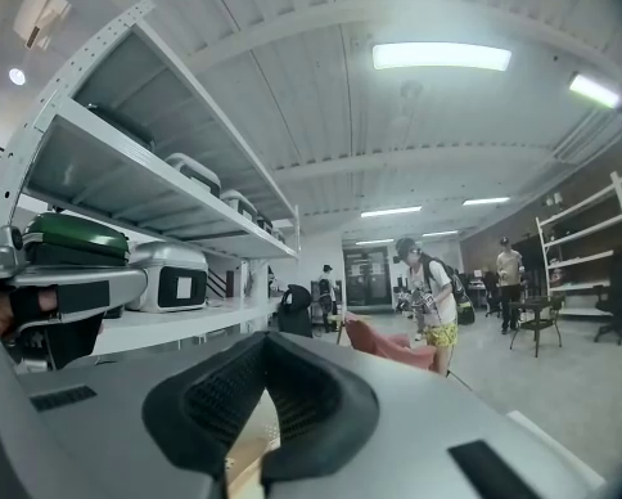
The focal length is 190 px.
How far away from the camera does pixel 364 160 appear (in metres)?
2.595

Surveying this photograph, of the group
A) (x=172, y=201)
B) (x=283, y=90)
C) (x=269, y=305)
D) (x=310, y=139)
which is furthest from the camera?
(x=310, y=139)

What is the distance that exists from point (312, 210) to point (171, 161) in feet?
12.969

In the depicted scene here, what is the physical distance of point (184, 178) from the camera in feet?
1.508

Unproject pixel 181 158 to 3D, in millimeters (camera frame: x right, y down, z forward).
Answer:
(-506, -366, 614)

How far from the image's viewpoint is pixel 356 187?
138.55 inches

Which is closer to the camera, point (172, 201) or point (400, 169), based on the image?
point (172, 201)

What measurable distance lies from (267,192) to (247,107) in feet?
3.545

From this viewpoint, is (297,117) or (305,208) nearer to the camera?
(297,117)

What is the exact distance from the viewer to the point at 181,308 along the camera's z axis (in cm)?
59.2

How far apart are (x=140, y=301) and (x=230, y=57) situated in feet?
5.314

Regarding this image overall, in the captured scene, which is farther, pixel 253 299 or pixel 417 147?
pixel 417 147

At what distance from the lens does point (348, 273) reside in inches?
218.55

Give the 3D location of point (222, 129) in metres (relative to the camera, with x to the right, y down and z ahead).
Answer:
(-0.381, -0.549, 0.720)

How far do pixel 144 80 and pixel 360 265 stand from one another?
18.550 ft

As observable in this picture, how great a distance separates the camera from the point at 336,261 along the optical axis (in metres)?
5.306

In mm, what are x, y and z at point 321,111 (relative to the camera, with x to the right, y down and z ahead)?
(169, -1449, 1788)

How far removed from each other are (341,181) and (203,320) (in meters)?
3.236

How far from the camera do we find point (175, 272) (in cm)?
57.7

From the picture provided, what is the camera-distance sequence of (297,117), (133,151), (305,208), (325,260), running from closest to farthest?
(133,151)
(297,117)
(305,208)
(325,260)

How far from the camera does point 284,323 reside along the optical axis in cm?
104.9

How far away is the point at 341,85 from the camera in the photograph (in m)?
1.490

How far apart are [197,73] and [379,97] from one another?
1707 mm
